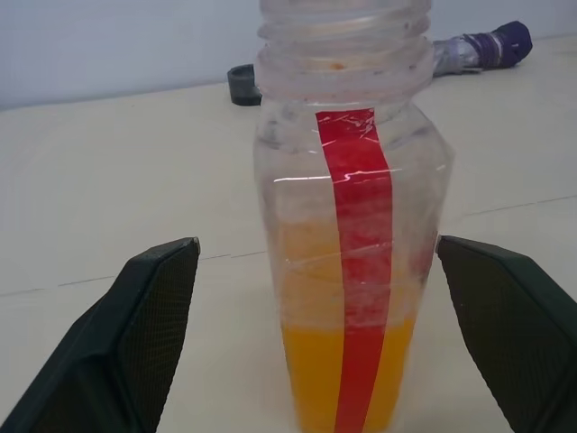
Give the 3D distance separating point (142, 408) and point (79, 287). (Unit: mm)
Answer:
201 mm
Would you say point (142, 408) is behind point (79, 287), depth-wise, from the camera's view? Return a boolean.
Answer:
false
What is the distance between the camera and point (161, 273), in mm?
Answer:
74 mm
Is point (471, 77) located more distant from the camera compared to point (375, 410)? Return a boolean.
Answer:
true
